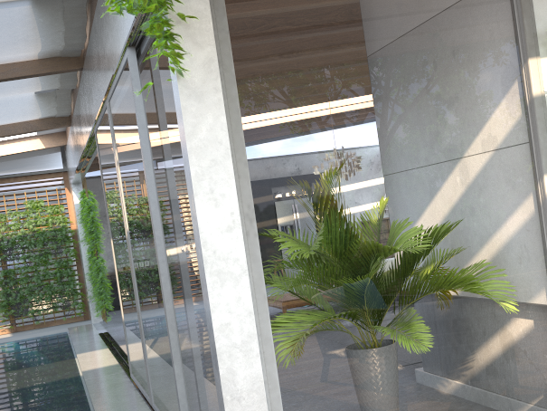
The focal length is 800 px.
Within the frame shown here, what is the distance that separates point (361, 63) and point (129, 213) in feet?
10.3

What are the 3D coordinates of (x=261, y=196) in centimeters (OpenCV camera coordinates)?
(-6, -4, 396)

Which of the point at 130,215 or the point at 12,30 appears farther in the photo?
the point at 12,30

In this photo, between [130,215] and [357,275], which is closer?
[357,275]

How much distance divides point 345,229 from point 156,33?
4.49 ft

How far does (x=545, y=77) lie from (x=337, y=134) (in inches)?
50.9

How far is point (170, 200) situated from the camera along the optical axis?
202 inches

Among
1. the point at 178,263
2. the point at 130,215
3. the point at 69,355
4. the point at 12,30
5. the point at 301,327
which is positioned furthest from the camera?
the point at 69,355

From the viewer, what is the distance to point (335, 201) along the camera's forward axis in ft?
13.3

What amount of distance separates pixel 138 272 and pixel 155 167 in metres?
1.42

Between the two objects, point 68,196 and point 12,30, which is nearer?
point 12,30

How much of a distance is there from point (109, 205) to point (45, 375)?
10.3ft

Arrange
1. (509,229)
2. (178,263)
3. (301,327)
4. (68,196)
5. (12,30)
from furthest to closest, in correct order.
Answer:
(68,196), (12,30), (178,263), (509,229), (301,327)

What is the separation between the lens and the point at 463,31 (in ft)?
14.2

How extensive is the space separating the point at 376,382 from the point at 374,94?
1.49 meters

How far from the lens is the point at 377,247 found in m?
4.11

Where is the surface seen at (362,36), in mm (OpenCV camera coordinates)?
(460, -871, 4155)

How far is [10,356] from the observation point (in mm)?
13005

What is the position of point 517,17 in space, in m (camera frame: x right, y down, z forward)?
(1.36, -1.05, 4.42)

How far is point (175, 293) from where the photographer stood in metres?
5.44

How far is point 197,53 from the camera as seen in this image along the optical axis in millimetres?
3857

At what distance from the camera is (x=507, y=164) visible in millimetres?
4346

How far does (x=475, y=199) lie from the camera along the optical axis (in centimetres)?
428
